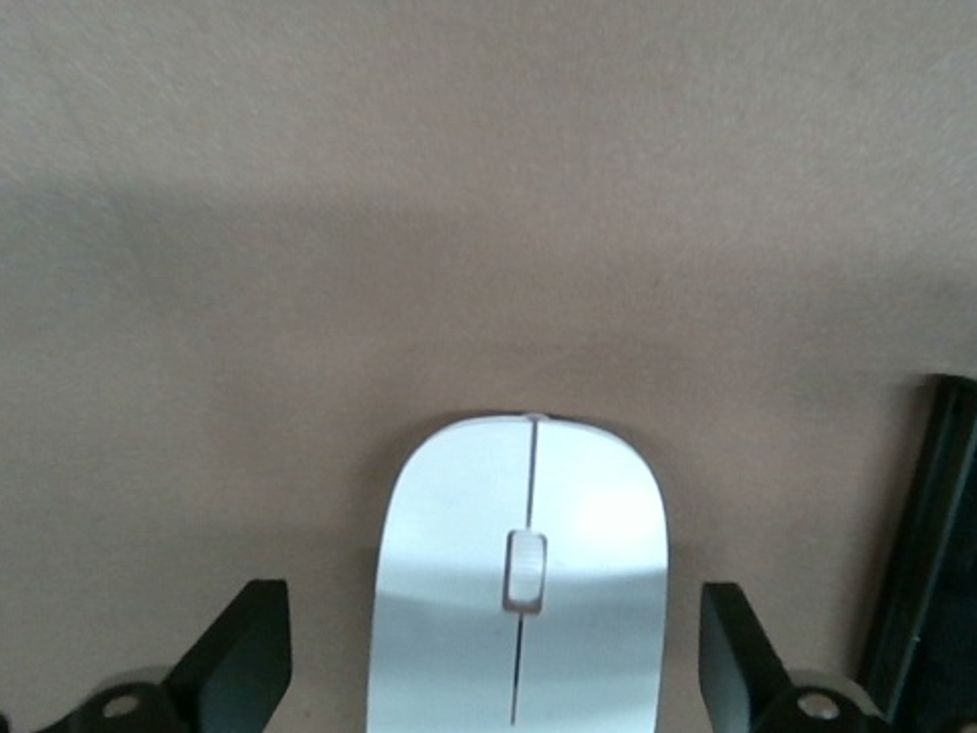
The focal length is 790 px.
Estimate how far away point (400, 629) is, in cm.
15.0
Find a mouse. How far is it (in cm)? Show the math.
Location: (521, 570)
Endpoints: (373, 611), (662, 626)
Span in pixels = sqrt((662 - 373)^2 + (626 - 611)^2) = 289 px
Actual span: about 5.5 cm
Distance from the camera = focal length * actual span / span in pixels = 790 * 5.5 / 289 = 15.0 cm
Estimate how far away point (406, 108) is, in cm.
15.1
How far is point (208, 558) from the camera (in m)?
0.17
